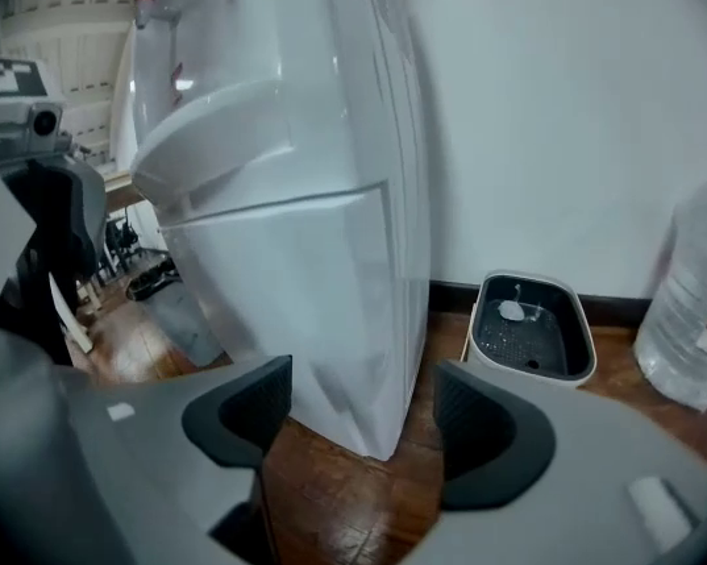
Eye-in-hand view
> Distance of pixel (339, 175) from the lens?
Its depth is about 70 millimeters.
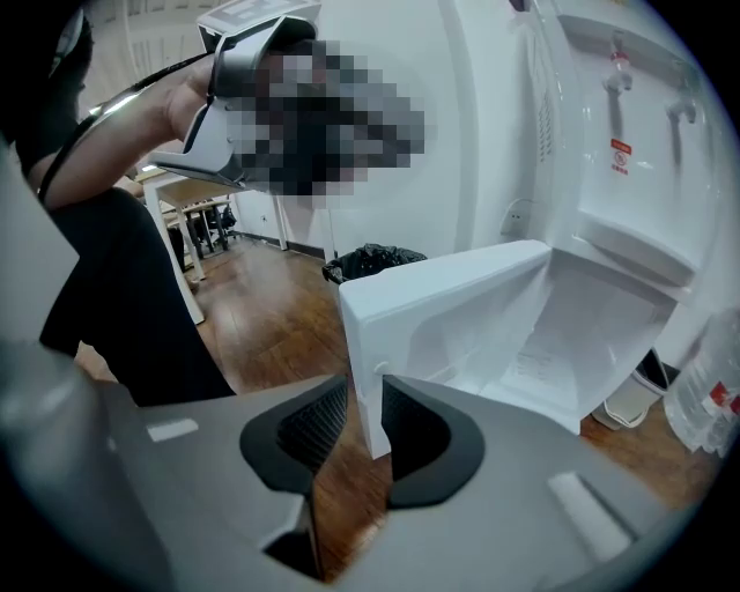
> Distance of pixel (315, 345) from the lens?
Its depth is about 559 millimeters.
